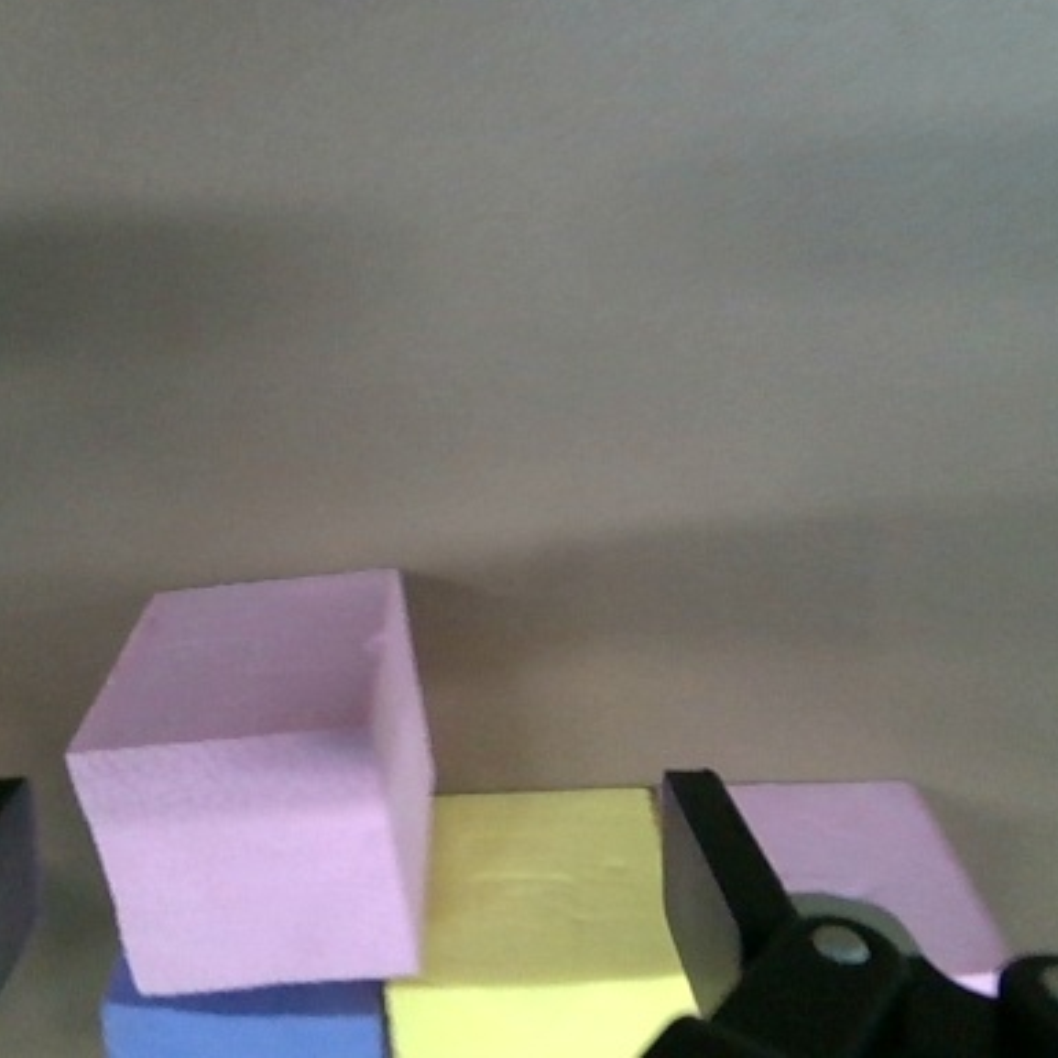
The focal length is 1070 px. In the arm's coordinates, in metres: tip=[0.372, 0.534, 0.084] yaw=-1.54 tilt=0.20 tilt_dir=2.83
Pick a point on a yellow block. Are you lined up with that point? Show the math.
Yellow block: at (529, 927)
Where the gripper would land: (400, 538)
Gap right in the image ≈ 0.031 m
Gap up in the image ≈ -0.072 m
Image right, in the arm's axes = (cos(yaw), sin(yaw)) = (cos(-1.54), sin(-1.54)) = (0.031, -1.000)
Image up, in the arm's axes = (-sin(yaw), cos(yaw)) = (1.000, 0.031)
Move = gap right · image right + gap up · image up = 0.031 · (0.031, -1.000) + (-0.072) · (1.000, 0.031) = (-0.071, -0.033) m
New position = tip + move = (0.372, 0.534) + (-0.071, -0.033) = (0.301, 0.501) m
Length of the move = √((-0.071)² + (-0.033)²) = 0.078 m
Lined up (within 0.02 m)? 0.078 ≥ 0.02, so no
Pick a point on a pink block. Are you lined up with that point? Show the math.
Pink block: at (256, 795)
Where the gripper would land: (400, 538)
Gap right in the image ≈ -0.023 m
Gap up in the image ≈ -0.025 m
Image right, in the arm's axes = (cos(yaw), sin(yaw)) = (cos(-1.54), sin(-1.54)) = (0.031, -1.000)
Image up, in the arm's axes = (-sin(yaw), cos(yaw)) = (1.000, 0.031)
Move = gap right · image right + gap up · image up = -0.023 · (0.031, -1.000) + (-0.025) · (1.000, 0.031) = (-0.026, 0.022) m
New position = tip + move = (0.372, 0.534) + (-0.026, 0.022) = (0.346, 0.556) m
Length of the move = √((-0.026)² + 0.022²) = 0.034 m
Lined up (within 0.02 m)? 0.034 ≥ 0.02, so no
